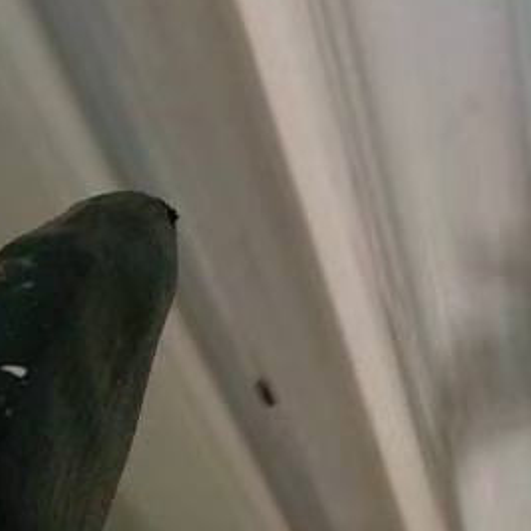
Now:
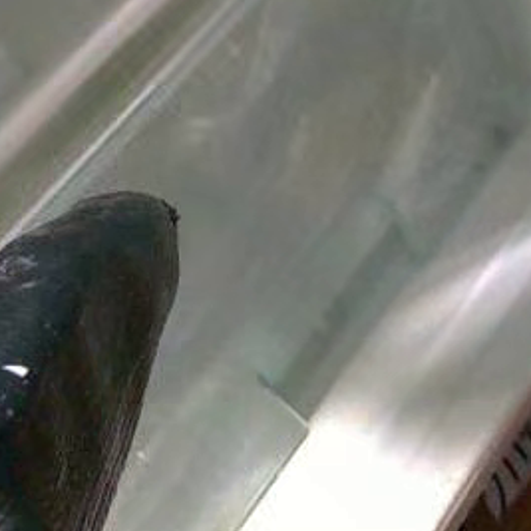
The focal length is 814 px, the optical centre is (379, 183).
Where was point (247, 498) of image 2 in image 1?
out of view
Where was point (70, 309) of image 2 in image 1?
on the gripper
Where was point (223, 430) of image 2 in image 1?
out of view
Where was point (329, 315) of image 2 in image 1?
out of view
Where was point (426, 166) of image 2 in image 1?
out of view
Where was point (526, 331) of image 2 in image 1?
out of view
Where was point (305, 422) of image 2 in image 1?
out of view
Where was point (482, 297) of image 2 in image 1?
out of view
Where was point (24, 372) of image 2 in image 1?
on the gripper
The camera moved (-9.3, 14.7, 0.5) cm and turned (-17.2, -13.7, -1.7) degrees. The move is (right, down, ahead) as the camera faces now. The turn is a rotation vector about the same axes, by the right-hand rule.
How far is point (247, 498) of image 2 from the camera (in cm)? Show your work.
In image 1: out of view, so can't triangulate
Estimated depth ≈ 41.8 cm
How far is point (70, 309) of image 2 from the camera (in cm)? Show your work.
In image 1: it moves with the camera, so can't triangulate
Estimated depth ≈ 6.9 cm
